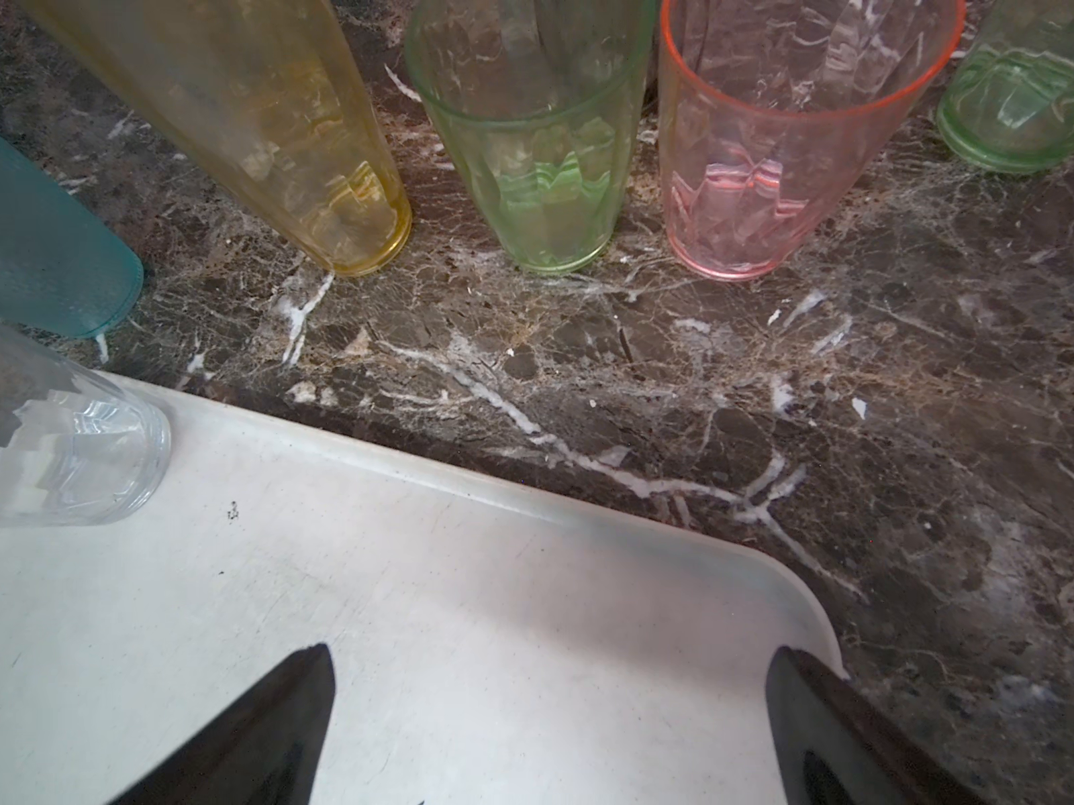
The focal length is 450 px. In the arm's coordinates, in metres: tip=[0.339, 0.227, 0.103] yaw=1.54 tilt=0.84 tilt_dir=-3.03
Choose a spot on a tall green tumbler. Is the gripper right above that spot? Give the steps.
Tall green tumbler: pixel (1064, 62)
Spot straight below the gripper: (576, 640)
Offset right in the picture ≈ 0.191 m
Offset up in the picture ≈ 0.188 m
Picture right, in the arm's axes = (cos(yaw), sin(yaw)) = (cos(1.54), sin(1.54)) = (0.031, 1.000)
Picture up, in the arm's axes = (-sin(yaw), cos(yaw)) = (-1.000, 0.031)
Move = offset right · picture right + offset up · picture up = 0.191 · (0.031, 1.000) + 0.188 · (-1.000, 0.031) = (-0.182, 0.197) m
Goal = tip + move = (0.339, 0.227) + (-0.182, 0.197) = (0.157, 0.424) m
Distance to move = √((-0.182)² + 0.197²) = 0.268 m
Lined up (within 0.02 m)? 0.268 ≥ 0.02, so no
